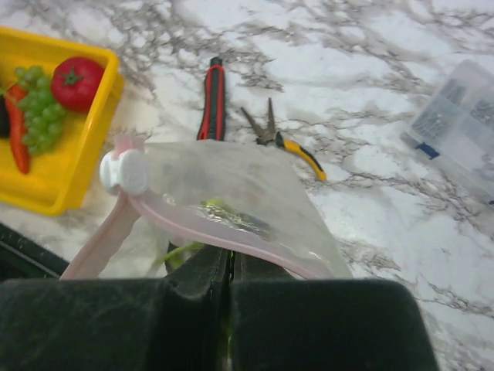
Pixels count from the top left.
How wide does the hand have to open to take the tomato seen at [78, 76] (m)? 0.063 metres
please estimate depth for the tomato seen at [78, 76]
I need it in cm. I'd say 42.2 centimetres.
